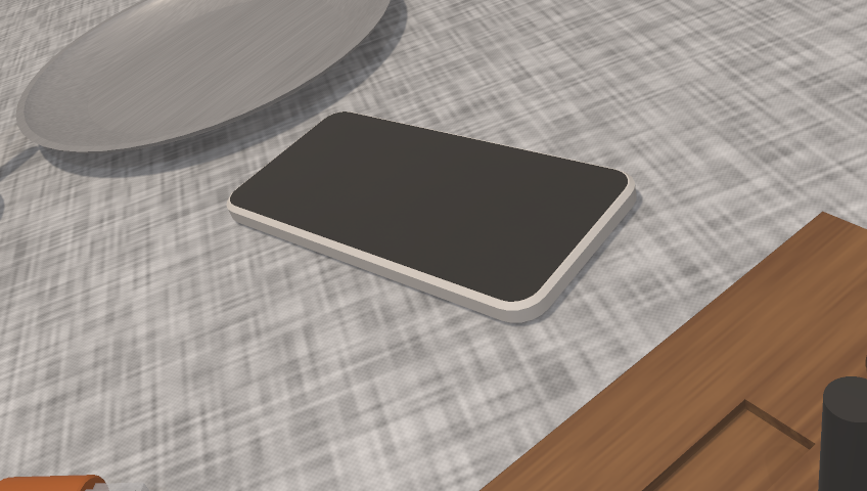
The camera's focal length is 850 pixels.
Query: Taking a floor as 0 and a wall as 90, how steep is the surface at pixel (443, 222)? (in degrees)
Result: 0
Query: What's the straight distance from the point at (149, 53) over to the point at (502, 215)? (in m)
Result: 0.282
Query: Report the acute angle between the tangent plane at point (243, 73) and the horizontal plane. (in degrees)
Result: 0
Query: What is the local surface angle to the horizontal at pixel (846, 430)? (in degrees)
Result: 90
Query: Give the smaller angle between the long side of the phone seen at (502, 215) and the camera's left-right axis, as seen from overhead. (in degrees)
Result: 39
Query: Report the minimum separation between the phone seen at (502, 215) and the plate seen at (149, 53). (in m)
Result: 0.022
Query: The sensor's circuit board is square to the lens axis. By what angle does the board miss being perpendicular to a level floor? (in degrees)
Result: 38
